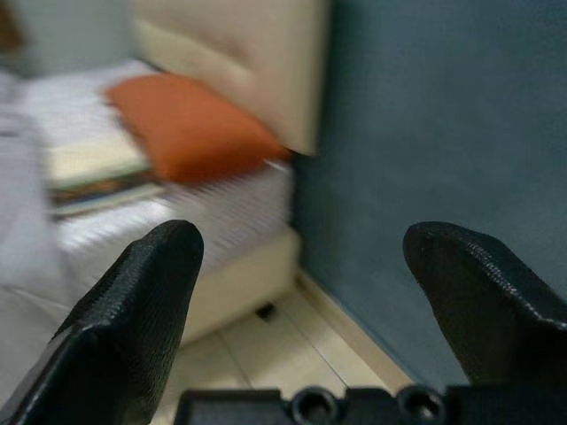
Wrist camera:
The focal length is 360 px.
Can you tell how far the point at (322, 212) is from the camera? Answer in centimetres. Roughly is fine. approx. 88 centimetres
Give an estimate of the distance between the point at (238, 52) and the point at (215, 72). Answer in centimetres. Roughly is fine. approx. 11 centimetres
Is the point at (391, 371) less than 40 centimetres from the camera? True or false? false
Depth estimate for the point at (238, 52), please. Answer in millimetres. approx. 775 millimetres
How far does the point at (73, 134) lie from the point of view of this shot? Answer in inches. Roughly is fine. approx. 33 inches
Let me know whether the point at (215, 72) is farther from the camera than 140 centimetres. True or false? false
